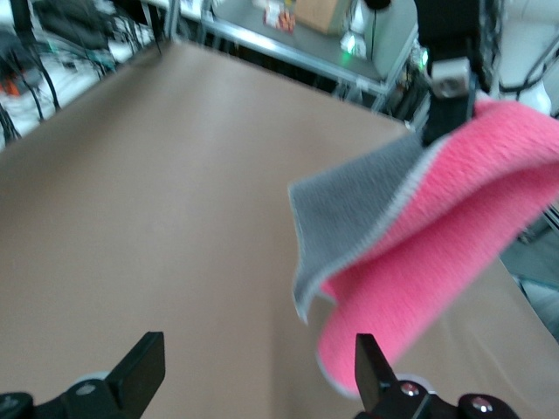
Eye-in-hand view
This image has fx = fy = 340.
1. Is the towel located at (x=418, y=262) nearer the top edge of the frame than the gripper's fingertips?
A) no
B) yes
B)
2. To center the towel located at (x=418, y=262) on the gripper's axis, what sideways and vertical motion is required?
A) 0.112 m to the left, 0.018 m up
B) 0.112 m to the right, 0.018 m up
B)
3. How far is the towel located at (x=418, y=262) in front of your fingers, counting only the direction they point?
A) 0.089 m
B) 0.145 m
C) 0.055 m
A)
